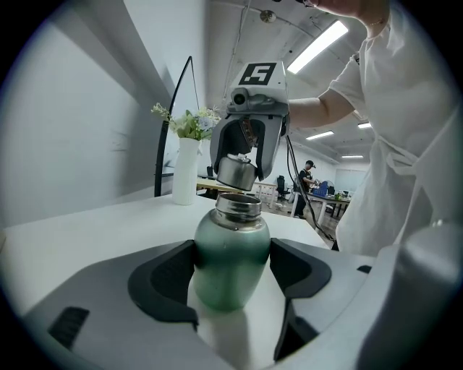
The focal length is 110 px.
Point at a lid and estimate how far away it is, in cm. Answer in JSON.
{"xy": [237, 170], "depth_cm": 12.0}
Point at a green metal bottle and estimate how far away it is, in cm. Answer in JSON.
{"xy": [229, 260], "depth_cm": 8.1}
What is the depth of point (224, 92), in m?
2.561
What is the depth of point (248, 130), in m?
0.190
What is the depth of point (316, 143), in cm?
411.5
